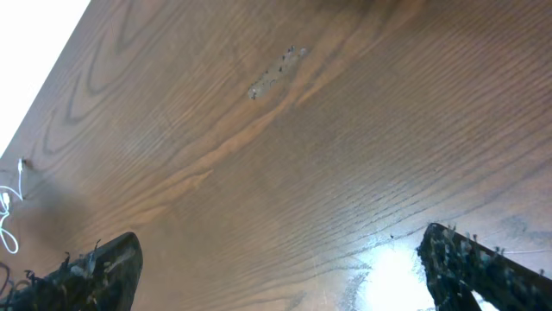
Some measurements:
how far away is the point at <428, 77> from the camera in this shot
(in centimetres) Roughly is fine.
24
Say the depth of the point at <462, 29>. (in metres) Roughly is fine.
0.22
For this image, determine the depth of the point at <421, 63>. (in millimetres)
241
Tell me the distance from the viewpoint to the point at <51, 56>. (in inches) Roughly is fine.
19
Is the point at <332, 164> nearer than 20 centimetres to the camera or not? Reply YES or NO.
NO.
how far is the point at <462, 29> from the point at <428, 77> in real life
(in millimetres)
43
